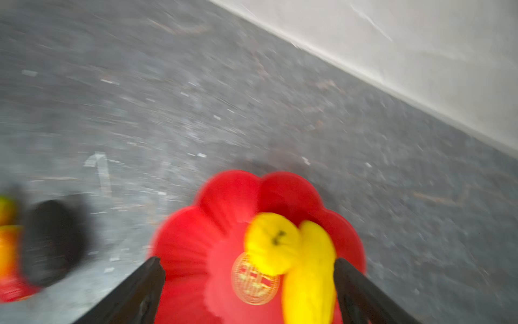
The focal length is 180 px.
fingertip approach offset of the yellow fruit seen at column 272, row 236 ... 81 mm
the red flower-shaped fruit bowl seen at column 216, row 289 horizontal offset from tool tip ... left by 42 mm
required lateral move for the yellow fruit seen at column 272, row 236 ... right
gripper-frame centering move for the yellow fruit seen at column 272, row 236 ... right by 24 mm, then down by 72 mm
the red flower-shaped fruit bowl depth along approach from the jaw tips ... 75 mm
